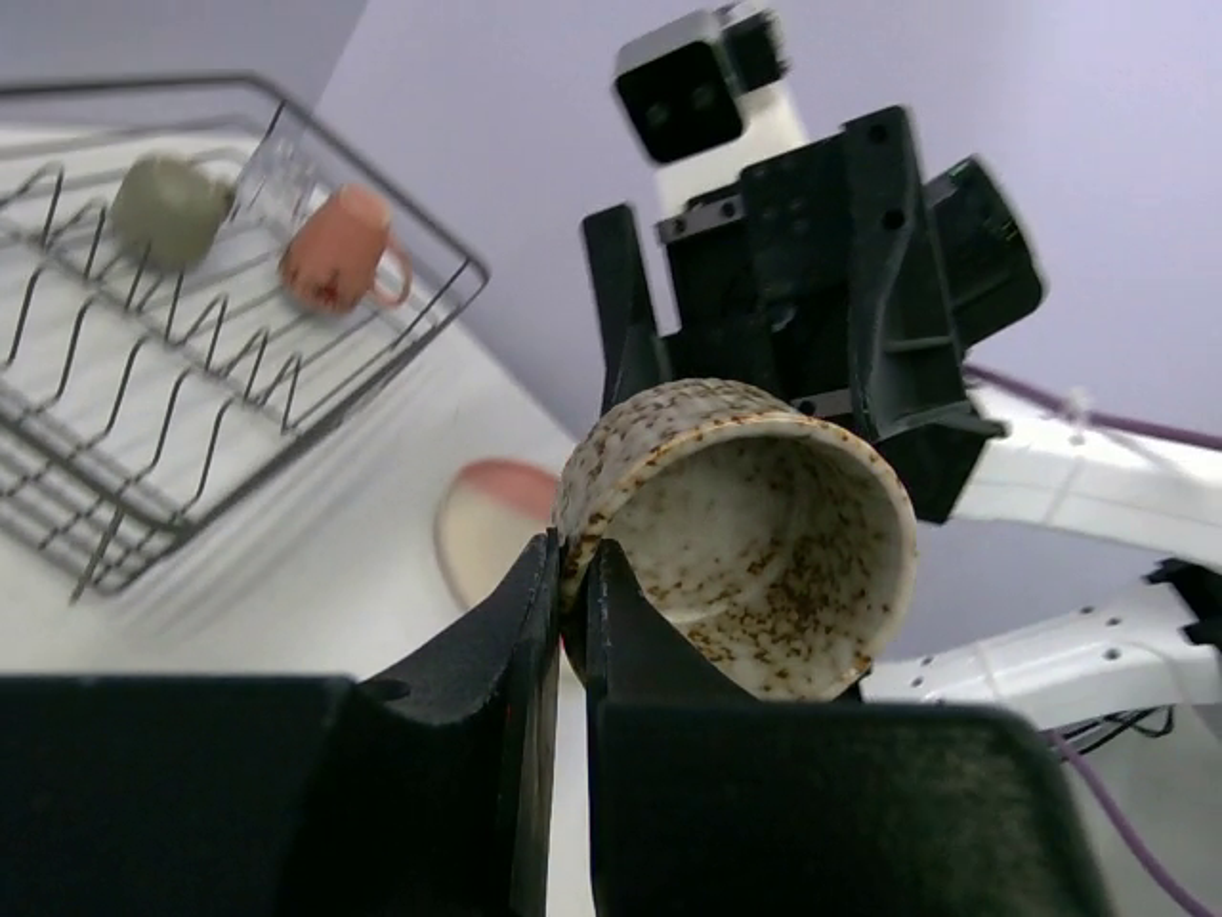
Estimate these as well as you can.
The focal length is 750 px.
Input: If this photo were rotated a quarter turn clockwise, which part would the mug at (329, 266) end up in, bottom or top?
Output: Top
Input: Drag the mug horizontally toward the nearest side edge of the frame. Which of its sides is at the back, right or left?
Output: Right
